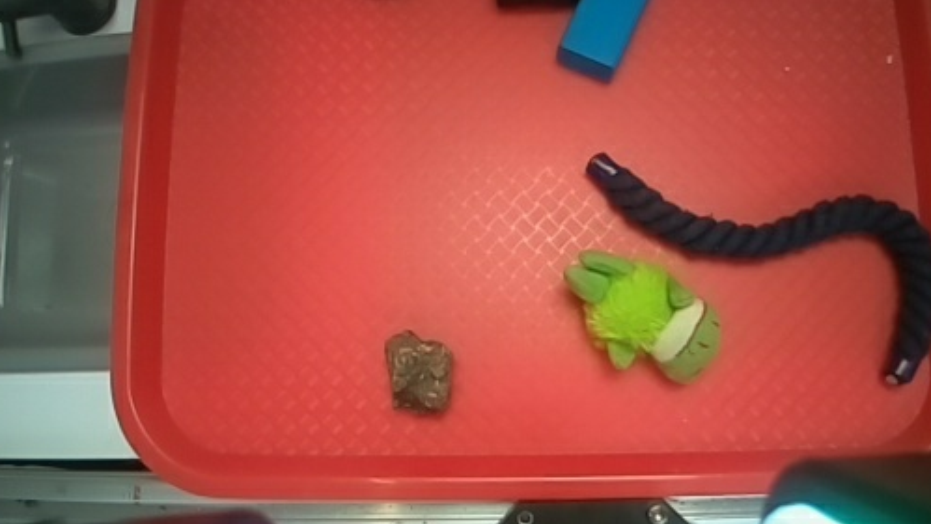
The rock won't move. To reach it, does the tray at pixel (308,157) go up or down in the image?
=> down
Is the rock narrower than 3.8 cm or not?
=> yes
